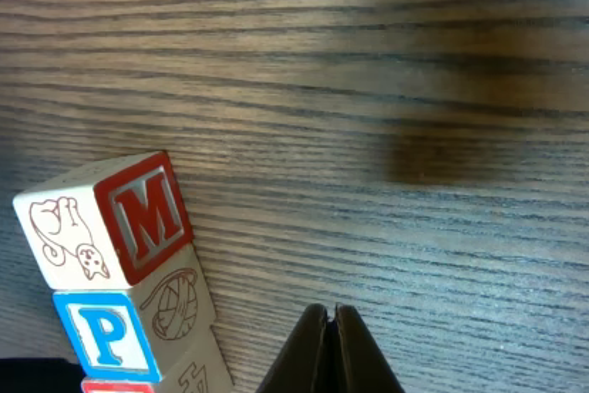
<question>Is the pale whitish block at pixel (103, 215) beyond where the jaws end up after a 10mm advance along their pointing direction? Return a boolean.</question>
<answer>True</answer>
<question>Side offset from my fingertips to the pale whitish block at pixel (103, 215), in mm?</question>
<answer>left 57</answer>
<question>If I want the jaws centered on the pale whitish block at pixel (103, 215) vertically in the wrist view, how far up or down do I go, in mm?</question>
<answer>up 11</answer>
